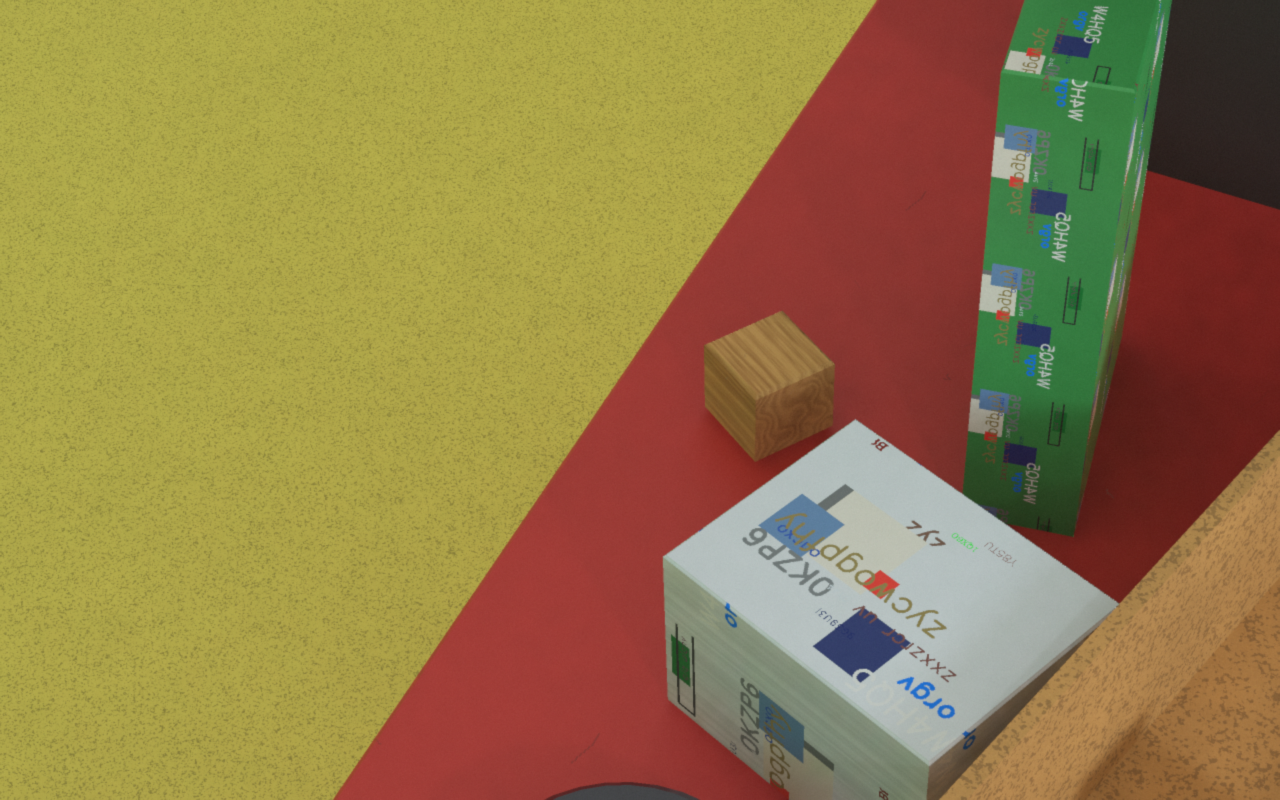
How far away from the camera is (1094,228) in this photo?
0.697 m

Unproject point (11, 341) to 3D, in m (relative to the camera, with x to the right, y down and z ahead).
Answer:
(-0.458, -0.043, 1.787)

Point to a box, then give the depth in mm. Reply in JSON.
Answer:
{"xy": [1059, 249], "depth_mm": 706}

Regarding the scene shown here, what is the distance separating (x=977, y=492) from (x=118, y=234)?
3.961 feet

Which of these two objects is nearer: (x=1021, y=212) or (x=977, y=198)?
(x=1021, y=212)

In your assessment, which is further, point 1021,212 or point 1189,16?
point 1189,16

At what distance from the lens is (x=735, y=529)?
704 millimetres

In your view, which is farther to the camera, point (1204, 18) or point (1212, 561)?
point (1204, 18)

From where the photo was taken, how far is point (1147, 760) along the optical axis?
0.719 metres

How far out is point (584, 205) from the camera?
1.878 metres

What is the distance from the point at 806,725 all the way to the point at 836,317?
21.7 centimetres

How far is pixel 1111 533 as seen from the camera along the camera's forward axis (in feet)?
2.583

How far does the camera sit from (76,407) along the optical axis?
1736 millimetres

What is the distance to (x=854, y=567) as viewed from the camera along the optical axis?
692 millimetres

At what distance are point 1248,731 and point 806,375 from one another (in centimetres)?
18.1

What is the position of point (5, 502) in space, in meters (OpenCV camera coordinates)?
(-0.433, 0.070, 1.672)

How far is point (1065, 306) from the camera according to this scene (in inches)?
28.35

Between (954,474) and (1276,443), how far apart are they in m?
0.128
